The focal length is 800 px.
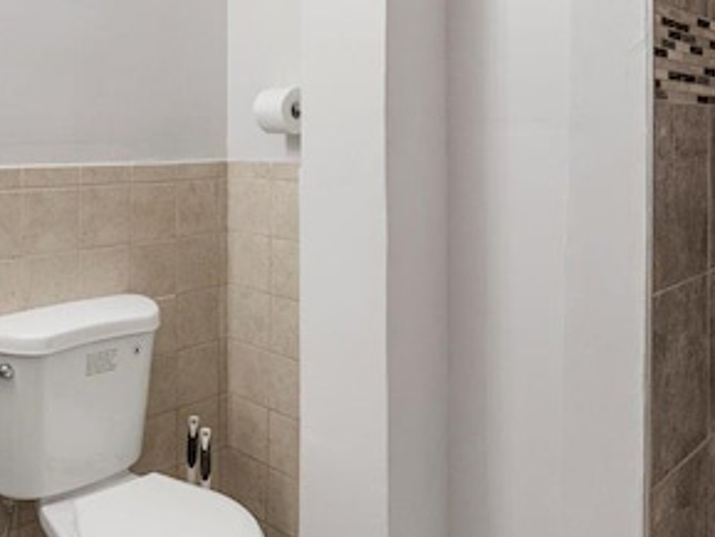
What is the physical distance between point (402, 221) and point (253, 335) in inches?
32.0

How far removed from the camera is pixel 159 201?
2131mm

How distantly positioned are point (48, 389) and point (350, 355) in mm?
662

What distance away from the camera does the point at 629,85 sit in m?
1.49

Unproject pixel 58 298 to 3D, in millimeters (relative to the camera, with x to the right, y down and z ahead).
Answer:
(-736, 74, 1912)

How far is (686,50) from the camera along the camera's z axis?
1610 mm

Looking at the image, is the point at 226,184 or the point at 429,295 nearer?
the point at 429,295

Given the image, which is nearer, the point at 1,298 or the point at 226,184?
the point at 1,298

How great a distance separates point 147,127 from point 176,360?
65cm

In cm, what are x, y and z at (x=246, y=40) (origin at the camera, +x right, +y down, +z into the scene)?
(-32, -66, 225)

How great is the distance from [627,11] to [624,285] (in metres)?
0.49

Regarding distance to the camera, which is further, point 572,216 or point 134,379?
point 134,379

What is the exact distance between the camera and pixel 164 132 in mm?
2146

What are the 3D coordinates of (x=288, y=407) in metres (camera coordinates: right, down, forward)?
(-0.20, 0.37, 2.24)

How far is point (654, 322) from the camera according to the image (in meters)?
1.54

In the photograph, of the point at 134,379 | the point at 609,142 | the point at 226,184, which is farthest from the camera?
the point at 226,184

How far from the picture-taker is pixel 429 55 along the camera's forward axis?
167cm

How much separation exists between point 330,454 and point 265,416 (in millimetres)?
553

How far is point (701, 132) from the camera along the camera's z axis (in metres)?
1.70

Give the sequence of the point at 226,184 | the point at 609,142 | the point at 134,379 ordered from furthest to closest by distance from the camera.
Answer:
the point at 226,184 → the point at 134,379 → the point at 609,142

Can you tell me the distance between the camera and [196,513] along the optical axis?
172 cm

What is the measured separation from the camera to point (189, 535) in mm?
1629

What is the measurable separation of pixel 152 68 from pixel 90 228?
0.48 metres
